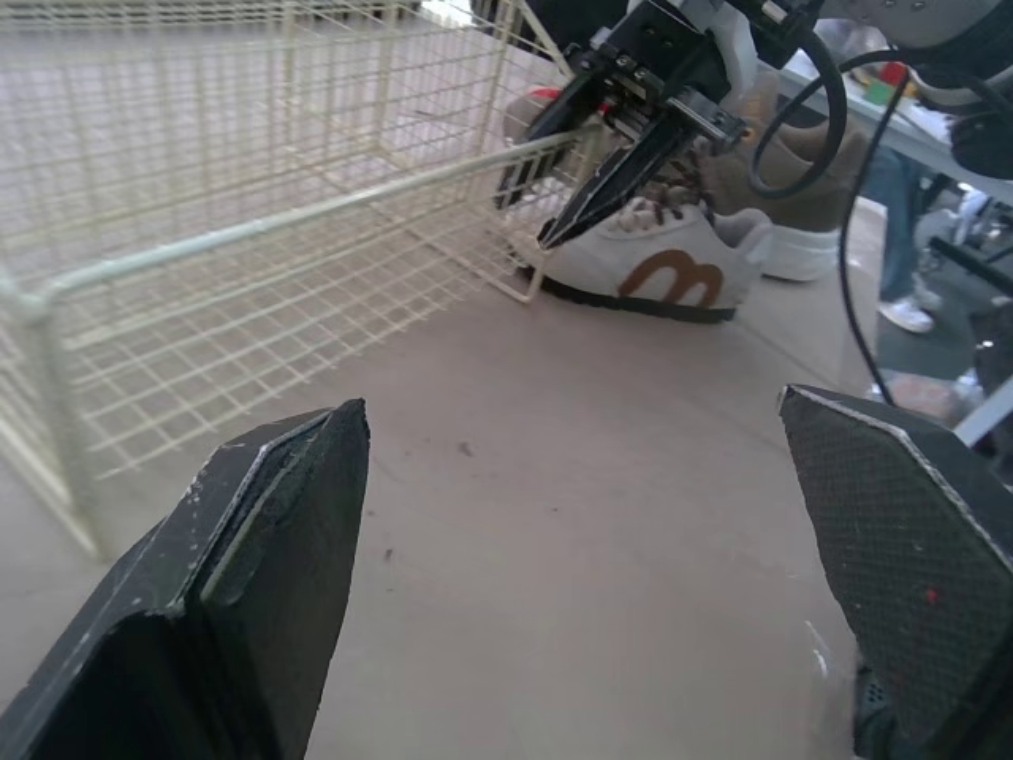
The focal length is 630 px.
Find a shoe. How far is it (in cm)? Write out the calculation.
Location: (676, 262)
Edge pixels: (559, 249), (761, 269)
Span in the image = sqrt((761 - 559)^2 + (269 - 249)^2) = 203 px
Real span ≈ 12.7 cm
Distance = focal length * real span / span in the image = 630 * 12.7 / 203 = 39.4 cm
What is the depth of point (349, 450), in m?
0.09
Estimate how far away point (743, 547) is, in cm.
27.1
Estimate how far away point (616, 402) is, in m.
0.32
